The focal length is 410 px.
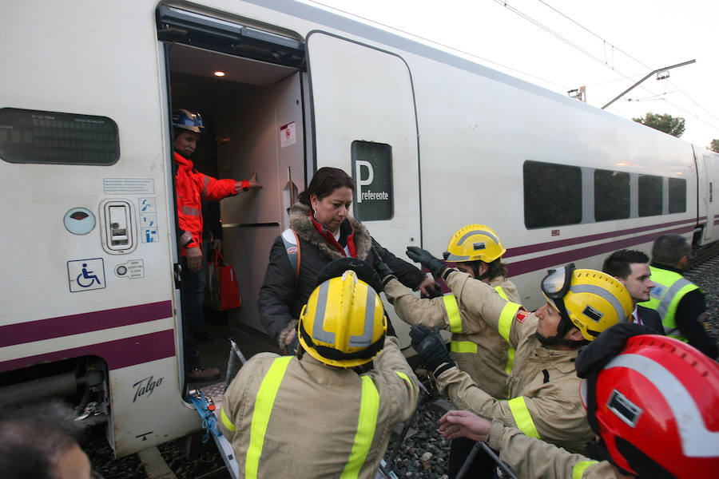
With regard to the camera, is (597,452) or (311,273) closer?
(597,452)

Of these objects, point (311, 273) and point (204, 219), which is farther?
point (204, 219)

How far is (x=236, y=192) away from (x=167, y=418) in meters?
1.82

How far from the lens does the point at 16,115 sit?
192cm

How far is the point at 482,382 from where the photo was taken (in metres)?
2.39

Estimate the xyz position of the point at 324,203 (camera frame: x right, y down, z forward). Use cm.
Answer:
(-19, -20, 230)

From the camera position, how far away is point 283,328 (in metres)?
2.01

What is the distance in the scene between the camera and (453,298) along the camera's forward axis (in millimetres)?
2422

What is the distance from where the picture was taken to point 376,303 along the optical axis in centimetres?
138

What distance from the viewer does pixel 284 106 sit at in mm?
3152

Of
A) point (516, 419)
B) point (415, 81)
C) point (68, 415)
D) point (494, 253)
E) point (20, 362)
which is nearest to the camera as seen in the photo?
point (68, 415)

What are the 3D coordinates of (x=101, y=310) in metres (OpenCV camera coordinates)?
(-1.33, 0.37, 2.11)

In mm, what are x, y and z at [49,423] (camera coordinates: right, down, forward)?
(-529, 315, 702)

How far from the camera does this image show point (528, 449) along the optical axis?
1.48 meters

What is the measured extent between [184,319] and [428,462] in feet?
6.36

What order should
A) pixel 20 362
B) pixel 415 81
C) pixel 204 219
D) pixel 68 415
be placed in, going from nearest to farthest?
1. pixel 68 415
2. pixel 20 362
3. pixel 415 81
4. pixel 204 219

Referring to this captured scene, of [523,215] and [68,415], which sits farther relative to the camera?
[523,215]

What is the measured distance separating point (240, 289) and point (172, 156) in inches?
75.2

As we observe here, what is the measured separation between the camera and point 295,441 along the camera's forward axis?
1236 mm

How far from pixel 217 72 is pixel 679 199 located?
32.5 feet

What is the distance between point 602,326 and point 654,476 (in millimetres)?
766

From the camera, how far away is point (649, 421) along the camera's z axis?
91 cm

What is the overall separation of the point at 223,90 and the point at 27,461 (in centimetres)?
361
